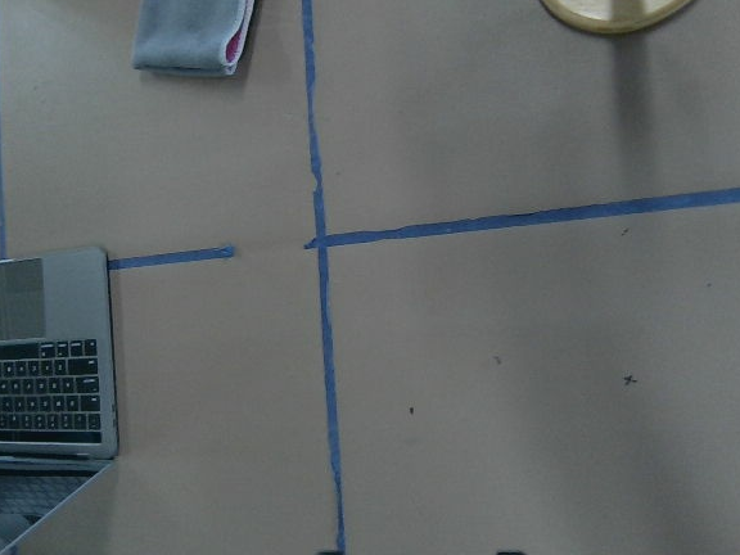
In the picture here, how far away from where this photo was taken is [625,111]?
0.428 m

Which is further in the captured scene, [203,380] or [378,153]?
[203,380]

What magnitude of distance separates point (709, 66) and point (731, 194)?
0.091 metres

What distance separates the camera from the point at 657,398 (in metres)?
0.418

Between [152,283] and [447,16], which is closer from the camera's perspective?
[447,16]

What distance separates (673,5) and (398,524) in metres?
0.439

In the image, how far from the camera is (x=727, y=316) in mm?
403

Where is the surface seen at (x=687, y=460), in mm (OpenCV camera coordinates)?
(218, 126, 411)

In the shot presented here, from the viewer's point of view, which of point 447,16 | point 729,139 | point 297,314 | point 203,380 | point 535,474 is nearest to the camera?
point 729,139

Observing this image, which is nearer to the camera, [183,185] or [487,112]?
[487,112]

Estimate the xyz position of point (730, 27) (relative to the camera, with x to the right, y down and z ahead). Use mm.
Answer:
(247, -172, 404)

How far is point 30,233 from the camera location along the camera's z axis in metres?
0.646

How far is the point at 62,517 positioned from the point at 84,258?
271 millimetres

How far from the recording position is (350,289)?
1.658 ft

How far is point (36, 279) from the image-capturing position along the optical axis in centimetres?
63.0

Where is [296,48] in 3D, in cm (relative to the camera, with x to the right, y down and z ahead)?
(-6.6, -20.6, 52.8)

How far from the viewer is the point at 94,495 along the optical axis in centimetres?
60.5

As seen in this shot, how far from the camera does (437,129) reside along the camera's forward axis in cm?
47.9

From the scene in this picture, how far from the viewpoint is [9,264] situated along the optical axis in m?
0.646

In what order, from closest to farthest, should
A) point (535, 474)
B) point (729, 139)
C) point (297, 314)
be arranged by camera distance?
point (729, 139)
point (535, 474)
point (297, 314)

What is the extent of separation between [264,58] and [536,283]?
0.316 meters

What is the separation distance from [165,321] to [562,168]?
0.388 metres

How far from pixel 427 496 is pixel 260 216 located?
0.279 metres
